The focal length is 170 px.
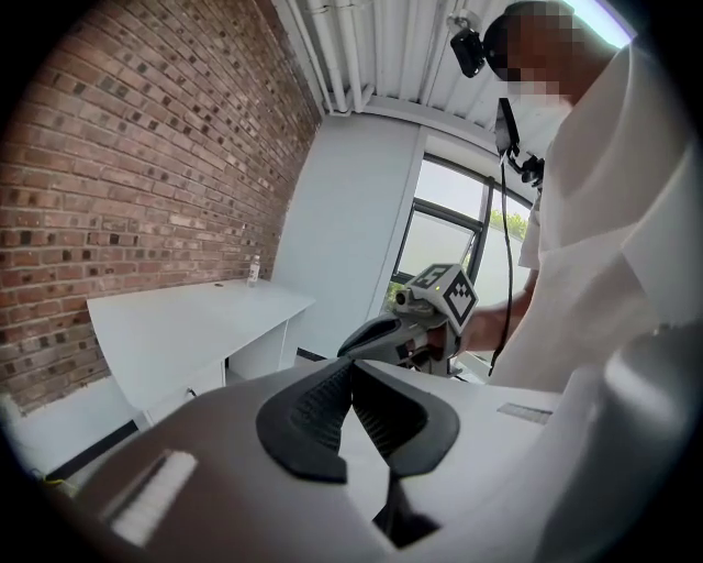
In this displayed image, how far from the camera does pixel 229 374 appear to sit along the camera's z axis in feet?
3.467

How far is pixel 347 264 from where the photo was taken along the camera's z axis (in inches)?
61.04

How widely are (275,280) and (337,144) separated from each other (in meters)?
1.589

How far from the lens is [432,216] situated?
69.47 inches

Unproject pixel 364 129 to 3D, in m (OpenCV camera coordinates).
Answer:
(0.140, -1.617, 1.414)

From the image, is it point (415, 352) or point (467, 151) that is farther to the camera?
point (467, 151)

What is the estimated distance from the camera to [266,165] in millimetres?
1038

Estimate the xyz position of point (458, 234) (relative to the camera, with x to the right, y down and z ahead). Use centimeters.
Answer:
(130.2, -54.8, 177.2)

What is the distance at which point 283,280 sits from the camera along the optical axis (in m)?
1.638

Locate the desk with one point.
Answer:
(188, 320)

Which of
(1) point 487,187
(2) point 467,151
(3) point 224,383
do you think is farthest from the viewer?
(1) point 487,187

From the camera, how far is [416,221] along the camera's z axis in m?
1.810

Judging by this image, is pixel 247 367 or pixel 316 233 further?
pixel 316 233

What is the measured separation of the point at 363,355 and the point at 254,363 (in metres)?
1.281

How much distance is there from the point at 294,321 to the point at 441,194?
2.108 metres

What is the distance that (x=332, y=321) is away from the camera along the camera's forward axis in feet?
5.290

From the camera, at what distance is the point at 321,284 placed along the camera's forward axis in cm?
159.4

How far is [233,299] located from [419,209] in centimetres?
193.0
